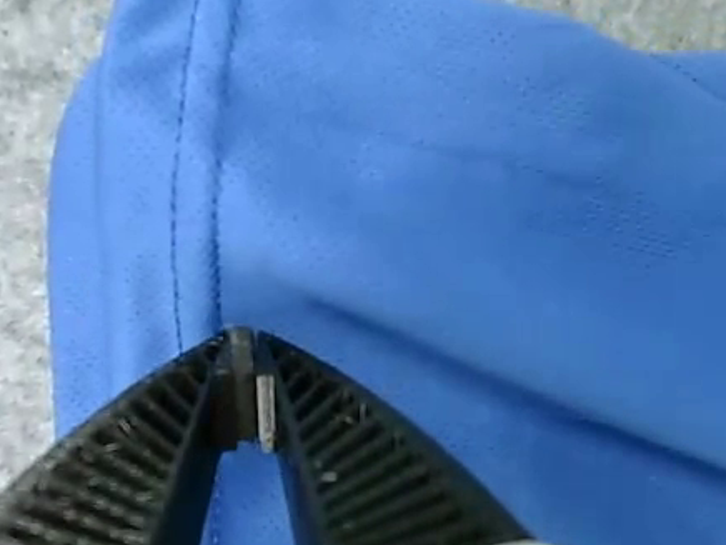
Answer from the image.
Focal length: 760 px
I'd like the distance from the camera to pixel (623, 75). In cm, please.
13.7
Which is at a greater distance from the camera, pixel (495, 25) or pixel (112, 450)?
pixel (495, 25)
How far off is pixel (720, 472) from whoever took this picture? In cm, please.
15.1
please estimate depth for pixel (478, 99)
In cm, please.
13.6
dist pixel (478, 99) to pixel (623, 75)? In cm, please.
2.5
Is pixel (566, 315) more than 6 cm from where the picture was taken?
Yes.
